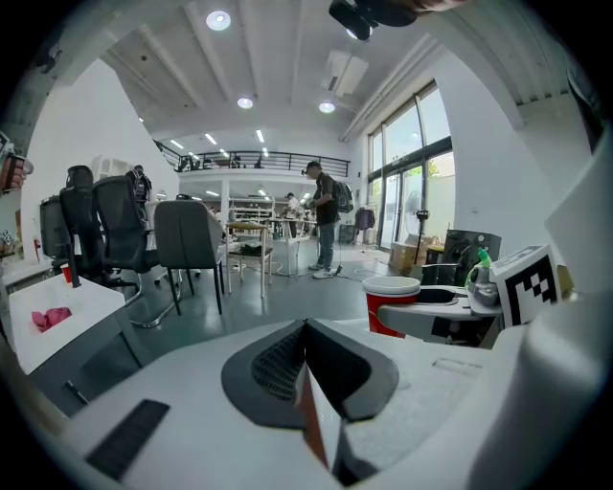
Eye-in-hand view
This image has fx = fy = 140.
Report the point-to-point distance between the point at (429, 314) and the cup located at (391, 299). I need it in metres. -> Roughly 0.05 meters
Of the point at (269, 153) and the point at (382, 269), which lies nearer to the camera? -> The point at (382, 269)
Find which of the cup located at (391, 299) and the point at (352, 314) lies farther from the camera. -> The point at (352, 314)
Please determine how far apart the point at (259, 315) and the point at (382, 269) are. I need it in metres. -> Roughly 2.30 meters
